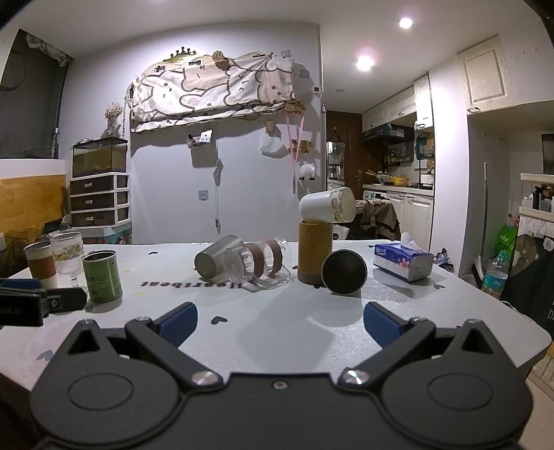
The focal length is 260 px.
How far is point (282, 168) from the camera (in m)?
1.36
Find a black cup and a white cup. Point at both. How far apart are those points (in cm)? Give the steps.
Black cup: pixel (343, 272), depth ≈ 44.5 cm
White cup: pixel (327, 210), depth ≈ 45.4 cm
Offset in the image plane ≈ 11.4 cm
Depth offset = 45.4 - 44.5 = 0.9 cm
Total distance = √(offset in the image plane² + depth offset²) = √(11.4² + 0.9²) = 11.4 cm
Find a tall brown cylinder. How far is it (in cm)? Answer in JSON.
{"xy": [314, 252], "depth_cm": 49.0}
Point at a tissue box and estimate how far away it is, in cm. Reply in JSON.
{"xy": [403, 259], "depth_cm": 48.7}
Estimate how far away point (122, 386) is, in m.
0.04
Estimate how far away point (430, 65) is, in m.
1.46
